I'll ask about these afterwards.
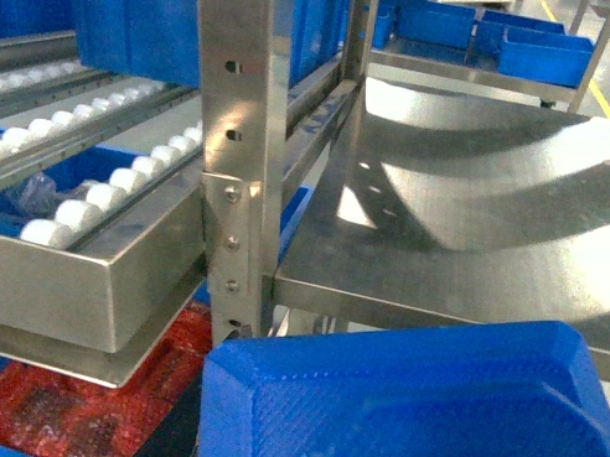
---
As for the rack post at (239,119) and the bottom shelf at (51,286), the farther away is the rack post.
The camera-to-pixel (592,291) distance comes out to 49.7 cm.
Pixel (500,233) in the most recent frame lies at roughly 57.4 cm from the camera.
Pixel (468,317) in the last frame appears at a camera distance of 44.8 cm.
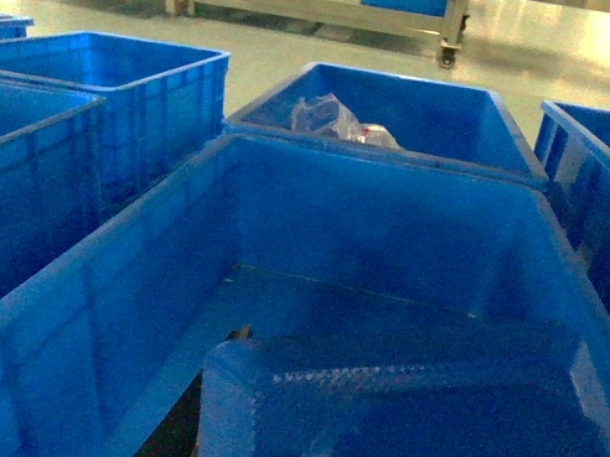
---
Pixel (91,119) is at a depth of 57.0 cm.
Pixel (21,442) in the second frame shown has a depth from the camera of 25.8 cm.
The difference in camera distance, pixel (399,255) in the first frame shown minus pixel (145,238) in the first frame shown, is 20.3 cm.
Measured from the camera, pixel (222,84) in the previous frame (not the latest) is 33.7 cm away.
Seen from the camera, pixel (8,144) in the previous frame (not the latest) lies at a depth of 49.1 cm.
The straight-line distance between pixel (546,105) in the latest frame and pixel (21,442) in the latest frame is 88.9 cm.
